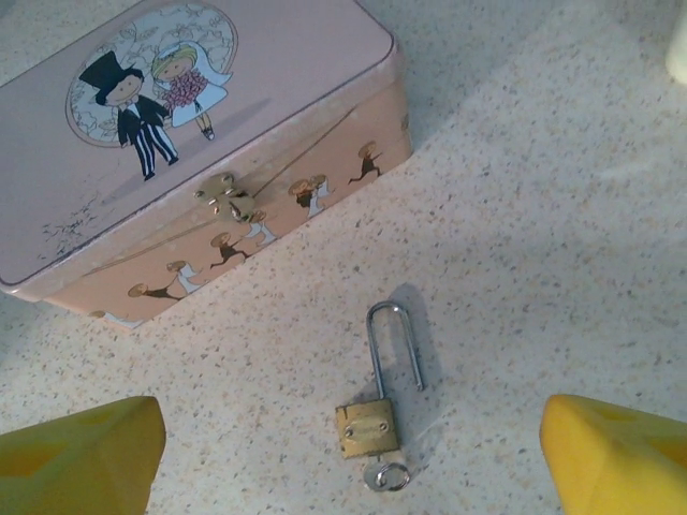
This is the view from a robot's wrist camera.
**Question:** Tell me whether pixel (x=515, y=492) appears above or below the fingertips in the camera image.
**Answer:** In the camera image, pixel (x=515, y=492) is below the fingertips.

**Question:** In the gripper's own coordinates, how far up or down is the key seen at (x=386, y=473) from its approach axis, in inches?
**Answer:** In the gripper's frame, the vertical correction needed to align with the key seen at (x=386, y=473) is 4.6 in down.

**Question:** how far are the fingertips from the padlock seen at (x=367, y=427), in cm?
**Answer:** Around 12.9 cm to the padlock seen at (x=367, y=427).

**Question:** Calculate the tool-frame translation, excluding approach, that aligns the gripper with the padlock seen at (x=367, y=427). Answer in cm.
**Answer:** To center the padlock seen at (x=367, y=427) on the tool axis, the gripper moves 1.0 cm to the right and 9.7 cm down.

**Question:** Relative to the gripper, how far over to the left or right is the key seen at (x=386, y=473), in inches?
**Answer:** For the key seen at (x=386, y=473): 0.8 in to the right.

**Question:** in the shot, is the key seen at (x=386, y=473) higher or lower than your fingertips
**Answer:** In the shot, the key seen at (x=386, y=473) appears lower than the fingertips.

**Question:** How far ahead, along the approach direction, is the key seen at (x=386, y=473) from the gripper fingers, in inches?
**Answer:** The key seen at (x=386, y=473): 2.9 in.

